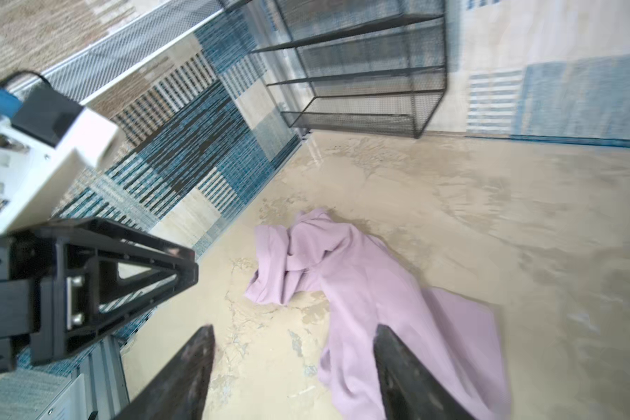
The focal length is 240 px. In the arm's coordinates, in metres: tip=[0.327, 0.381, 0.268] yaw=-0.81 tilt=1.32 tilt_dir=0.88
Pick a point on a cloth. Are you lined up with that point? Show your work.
Cloth: pixel (317, 256)
Going straight down, the gripper lands: below the image
Offset right in the image ~ -0.049 m
Offset up in the image ~ 0.188 m
Image right, in the arm's axes = (cos(yaw), sin(yaw)) = (cos(-0.81), sin(-0.81)) = (0.689, -0.724)
Image up, in the arm's axes = (-sin(yaw), cos(yaw)) = (0.724, 0.689)
Move = offset right * image right + offset up * image up = -0.049 * (0.689, -0.724) + 0.188 * (0.724, 0.689) = (0.102, 0.165) m
Target = tip + move = (0.327, 0.381) + (0.102, 0.165) = (0.429, 0.546) m
Distance to move = sqrt(0.102**2 + 0.165**2) = 0.194 m
Lined up (within 0.02 m)? 0.194 >= 0.02, so no
